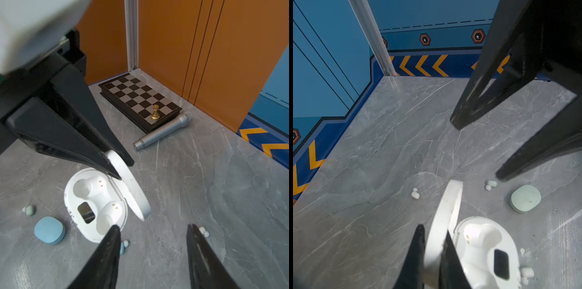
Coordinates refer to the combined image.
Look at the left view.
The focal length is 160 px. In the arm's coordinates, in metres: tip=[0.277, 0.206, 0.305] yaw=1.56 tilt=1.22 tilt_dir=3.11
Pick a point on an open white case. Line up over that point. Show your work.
Open white case: pixel (90, 193)
Spot straight below the gripper: (142, 280)
Gap right in the picture ≈ -0.048 m
Gap up in the picture ≈ 0.034 m
Picture right, in the arm's axes = (cos(yaw), sin(yaw)) = (cos(1.56), sin(1.56)) = (0.011, 1.000)
Picture up, in the arm's axes = (-sin(yaw), cos(yaw)) = (-1.000, 0.011)
Move = gap right * picture right + gap up * picture up = -0.048 * (0.011, 1.000) + 0.034 * (-1.000, 0.011) = (-0.035, -0.048) m
Goal = tip + move = (0.277, 0.206) + (-0.035, -0.048) = (0.242, 0.158) m
Distance to move = sqrt((-0.035)^2 + (-0.048)^2) = 0.059 m
Already lined up (within 0.02 m)? 0.059 >= 0.02, so no
